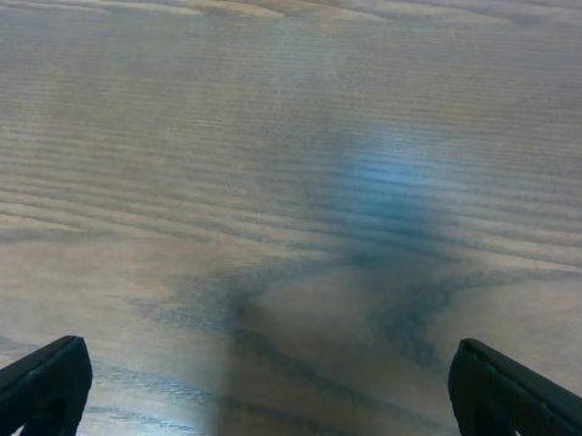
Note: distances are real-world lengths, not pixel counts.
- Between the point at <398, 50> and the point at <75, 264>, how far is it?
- 24.2cm
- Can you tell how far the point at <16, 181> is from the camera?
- 22.6cm
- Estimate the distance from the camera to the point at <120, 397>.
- 17.6cm
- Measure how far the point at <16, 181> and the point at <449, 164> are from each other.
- 25.6cm
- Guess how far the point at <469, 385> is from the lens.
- 8.8cm
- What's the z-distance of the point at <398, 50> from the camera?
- 27.0cm
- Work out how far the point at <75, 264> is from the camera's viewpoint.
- 20.3cm
